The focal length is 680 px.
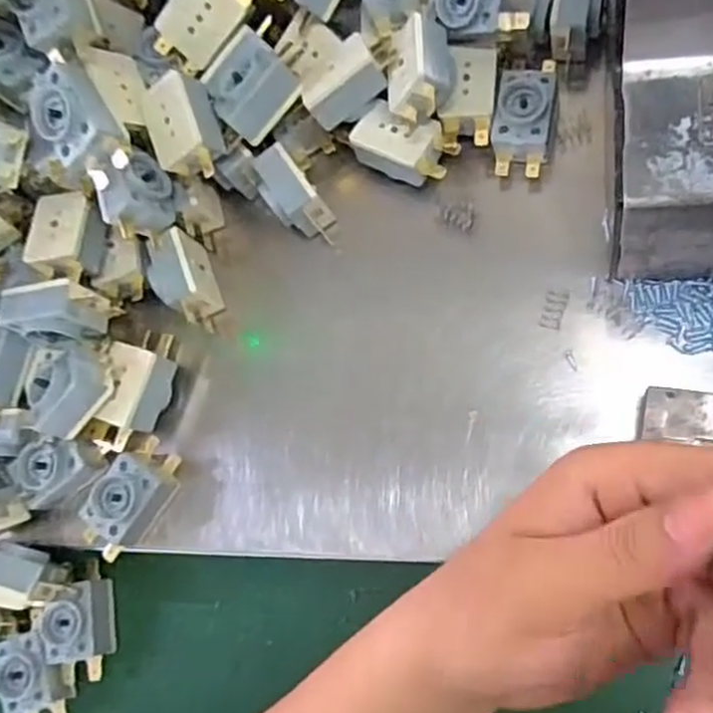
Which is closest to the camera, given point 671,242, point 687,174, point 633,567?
point 633,567

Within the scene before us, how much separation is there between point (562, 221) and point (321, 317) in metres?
0.126

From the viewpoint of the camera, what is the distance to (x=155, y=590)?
1.201 ft

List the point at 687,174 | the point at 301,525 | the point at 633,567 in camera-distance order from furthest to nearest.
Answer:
the point at 301,525 → the point at 687,174 → the point at 633,567

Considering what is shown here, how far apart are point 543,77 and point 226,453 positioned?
23.3cm

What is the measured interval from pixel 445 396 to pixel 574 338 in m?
0.065

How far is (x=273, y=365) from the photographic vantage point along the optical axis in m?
0.349

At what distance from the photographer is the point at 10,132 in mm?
338

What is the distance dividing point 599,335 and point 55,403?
249 millimetres

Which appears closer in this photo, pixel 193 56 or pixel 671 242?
pixel 671 242

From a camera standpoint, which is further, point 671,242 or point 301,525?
point 301,525

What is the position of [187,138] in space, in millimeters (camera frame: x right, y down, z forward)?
(-73, -97, 336)

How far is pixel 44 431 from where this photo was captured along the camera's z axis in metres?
0.342

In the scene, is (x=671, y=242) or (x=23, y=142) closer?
(x=671, y=242)

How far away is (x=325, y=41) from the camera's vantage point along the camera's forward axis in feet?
1.165

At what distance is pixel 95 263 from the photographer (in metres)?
0.355

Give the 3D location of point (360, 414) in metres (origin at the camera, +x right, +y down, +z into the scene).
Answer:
(0.004, 0.028, 0.322)

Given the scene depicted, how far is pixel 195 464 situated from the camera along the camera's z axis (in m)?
0.345

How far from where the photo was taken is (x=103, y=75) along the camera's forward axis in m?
0.345

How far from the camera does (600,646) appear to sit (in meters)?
0.211

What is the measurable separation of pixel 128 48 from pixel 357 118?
12.4 centimetres

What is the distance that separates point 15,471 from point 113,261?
0.111 meters

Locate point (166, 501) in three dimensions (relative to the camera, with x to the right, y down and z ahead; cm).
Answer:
(-8.8, 7.1, 34.3)
